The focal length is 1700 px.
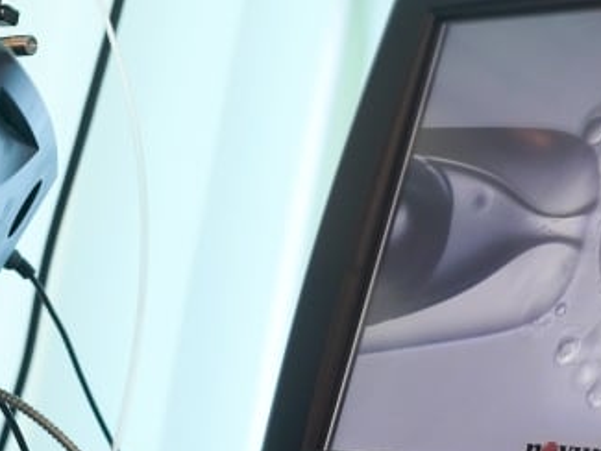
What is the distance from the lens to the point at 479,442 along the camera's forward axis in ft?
2.93

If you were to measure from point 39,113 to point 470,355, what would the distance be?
0.27 meters

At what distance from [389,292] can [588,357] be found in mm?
147

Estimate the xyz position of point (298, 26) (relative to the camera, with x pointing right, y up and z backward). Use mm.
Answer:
(-2, 209, -1797)

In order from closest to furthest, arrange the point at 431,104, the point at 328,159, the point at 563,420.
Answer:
the point at 563,420 < the point at 431,104 < the point at 328,159

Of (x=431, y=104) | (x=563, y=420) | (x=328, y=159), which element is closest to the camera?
(x=563, y=420)

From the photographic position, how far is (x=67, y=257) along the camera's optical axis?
185 cm

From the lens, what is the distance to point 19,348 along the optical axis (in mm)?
1849

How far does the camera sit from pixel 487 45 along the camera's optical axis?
3.32ft

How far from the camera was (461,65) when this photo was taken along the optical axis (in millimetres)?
1020

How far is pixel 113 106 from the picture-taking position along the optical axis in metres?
1.87

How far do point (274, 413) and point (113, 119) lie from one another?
0.94 meters

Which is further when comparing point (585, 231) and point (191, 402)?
point (191, 402)

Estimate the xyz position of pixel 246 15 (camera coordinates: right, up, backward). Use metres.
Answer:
(-0.06, 0.23, -1.84)

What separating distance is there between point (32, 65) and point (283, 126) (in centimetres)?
28

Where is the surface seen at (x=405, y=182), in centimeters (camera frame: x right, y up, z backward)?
(6, 3, -101)

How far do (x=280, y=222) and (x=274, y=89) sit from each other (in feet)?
0.48

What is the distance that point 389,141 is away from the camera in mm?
1022

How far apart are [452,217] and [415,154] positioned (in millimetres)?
58

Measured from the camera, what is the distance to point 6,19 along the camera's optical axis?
0.98m

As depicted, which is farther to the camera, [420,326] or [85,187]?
[85,187]

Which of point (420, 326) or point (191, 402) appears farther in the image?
point (191, 402)

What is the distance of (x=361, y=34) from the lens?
5.78 feet
